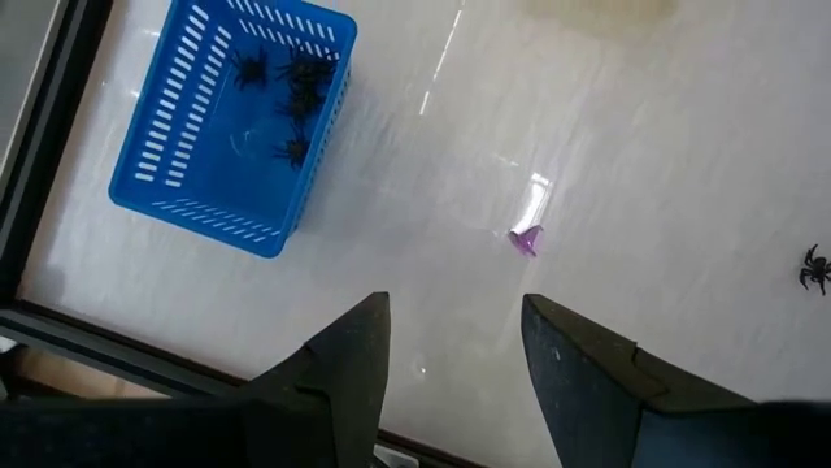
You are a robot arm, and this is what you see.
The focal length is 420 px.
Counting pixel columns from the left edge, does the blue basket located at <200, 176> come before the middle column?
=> Yes
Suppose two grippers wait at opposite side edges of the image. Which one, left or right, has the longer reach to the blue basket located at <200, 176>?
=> Right
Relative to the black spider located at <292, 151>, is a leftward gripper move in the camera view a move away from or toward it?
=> Toward
